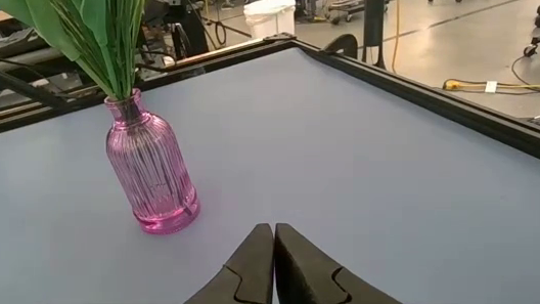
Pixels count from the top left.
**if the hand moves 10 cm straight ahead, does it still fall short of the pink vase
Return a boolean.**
true

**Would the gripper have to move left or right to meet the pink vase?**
left

